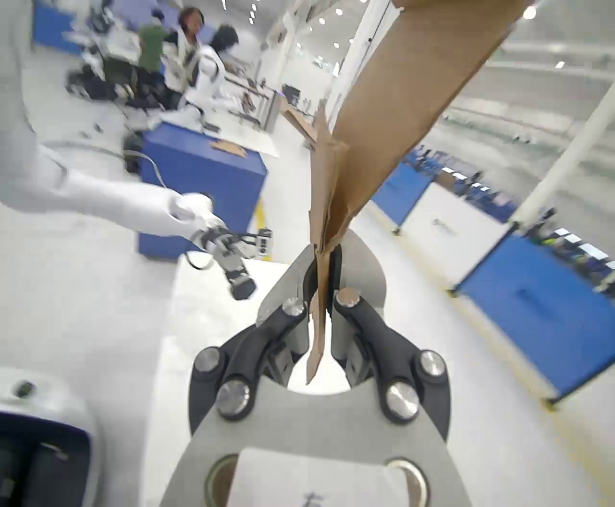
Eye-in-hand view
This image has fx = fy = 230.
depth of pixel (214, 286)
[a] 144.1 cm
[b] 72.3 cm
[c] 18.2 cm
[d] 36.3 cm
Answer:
b
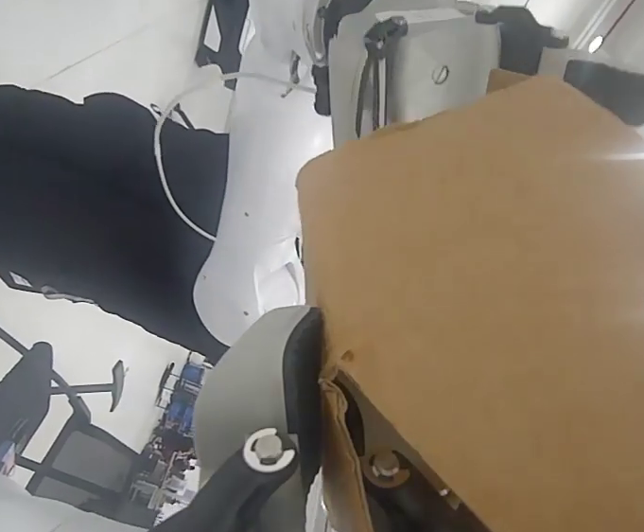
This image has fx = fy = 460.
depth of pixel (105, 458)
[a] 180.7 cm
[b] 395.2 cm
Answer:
a
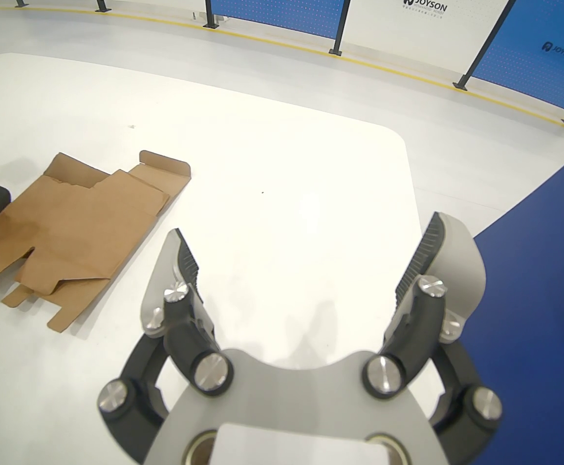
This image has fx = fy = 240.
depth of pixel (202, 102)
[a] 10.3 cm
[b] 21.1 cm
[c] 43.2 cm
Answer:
c
